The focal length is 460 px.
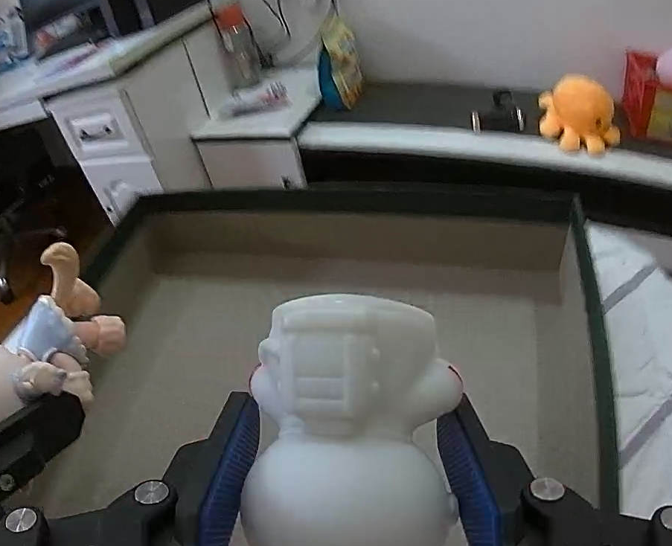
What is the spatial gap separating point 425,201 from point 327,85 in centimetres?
98.3

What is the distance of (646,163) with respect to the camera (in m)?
0.819

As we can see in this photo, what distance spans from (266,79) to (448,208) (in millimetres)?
1188

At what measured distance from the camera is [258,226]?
28.6 cm

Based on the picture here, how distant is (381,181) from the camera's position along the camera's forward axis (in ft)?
3.502

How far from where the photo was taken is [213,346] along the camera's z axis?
10.15 inches

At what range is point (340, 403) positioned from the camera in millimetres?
90

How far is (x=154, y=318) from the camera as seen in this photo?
0.926ft

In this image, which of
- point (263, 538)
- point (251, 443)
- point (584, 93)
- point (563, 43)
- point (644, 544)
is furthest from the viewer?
point (563, 43)

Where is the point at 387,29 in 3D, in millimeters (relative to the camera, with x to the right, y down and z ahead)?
(138, -675, 1137)

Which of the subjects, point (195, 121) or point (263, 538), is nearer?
point (263, 538)

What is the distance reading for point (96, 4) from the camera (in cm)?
113.9

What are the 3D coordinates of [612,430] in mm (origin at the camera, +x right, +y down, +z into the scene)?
(99, 56, 136)

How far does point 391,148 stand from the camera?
3.241 feet

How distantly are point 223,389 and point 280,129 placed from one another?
36.16 inches

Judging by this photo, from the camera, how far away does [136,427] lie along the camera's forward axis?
225 millimetres

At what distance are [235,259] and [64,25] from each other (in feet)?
5.601

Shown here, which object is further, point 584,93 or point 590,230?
point 584,93

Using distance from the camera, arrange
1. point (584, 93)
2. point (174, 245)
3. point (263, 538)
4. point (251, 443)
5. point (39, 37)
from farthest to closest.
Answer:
point (39, 37) → point (584, 93) → point (174, 245) → point (251, 443) → point (263, 538)

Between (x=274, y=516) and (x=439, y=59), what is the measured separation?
127.8 cm

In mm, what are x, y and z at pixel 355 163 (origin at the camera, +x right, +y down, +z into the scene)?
(45, -256, 1053)

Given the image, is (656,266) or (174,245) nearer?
(656,266)

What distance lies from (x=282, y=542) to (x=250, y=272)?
0.737 ft
